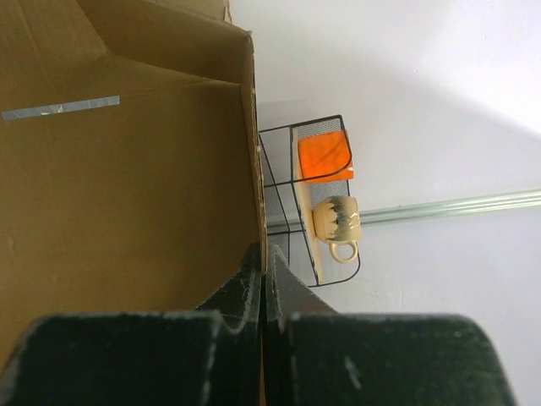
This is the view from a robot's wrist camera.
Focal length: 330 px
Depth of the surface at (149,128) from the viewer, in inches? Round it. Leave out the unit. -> 7
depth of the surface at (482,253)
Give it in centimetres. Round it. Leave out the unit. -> 71
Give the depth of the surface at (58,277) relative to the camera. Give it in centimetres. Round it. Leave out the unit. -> 16
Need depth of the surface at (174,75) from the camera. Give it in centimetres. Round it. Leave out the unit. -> 17
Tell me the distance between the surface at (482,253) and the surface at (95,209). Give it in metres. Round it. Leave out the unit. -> 0.78
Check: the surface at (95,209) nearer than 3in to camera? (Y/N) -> N
